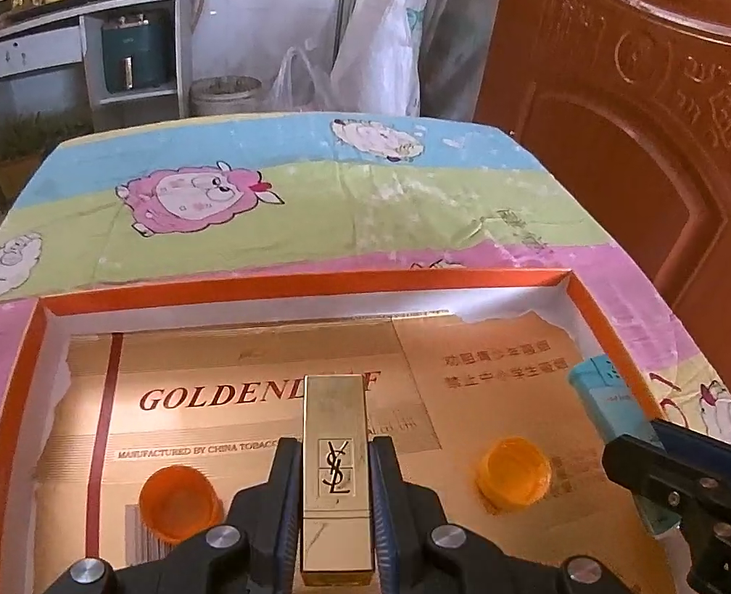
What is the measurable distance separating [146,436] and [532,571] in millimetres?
163

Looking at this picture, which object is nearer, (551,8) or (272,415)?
(272,415)

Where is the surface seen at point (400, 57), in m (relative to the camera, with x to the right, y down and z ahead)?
(0.112, -0.708, 1.178)

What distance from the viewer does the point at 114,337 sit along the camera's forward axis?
205 millimetres

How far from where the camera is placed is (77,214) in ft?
0.955

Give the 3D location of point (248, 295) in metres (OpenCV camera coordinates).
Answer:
(-0.057, -0.001, 0.212)

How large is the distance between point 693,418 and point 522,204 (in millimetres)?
234

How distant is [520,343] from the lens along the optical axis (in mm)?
238

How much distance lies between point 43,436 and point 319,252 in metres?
0.194

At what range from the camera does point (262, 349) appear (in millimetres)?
214

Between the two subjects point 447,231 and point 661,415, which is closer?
point 661,415

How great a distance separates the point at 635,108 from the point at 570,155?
177mm

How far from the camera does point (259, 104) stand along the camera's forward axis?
1484 mm

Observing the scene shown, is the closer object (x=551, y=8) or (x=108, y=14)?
(x=551, y=8)

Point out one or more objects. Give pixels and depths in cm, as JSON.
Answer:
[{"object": "gold lipstick", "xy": [336, 468], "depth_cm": 10.8}]

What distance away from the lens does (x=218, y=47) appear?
157.2 cm

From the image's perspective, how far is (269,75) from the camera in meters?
1.728

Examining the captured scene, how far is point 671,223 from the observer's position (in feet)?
1.720
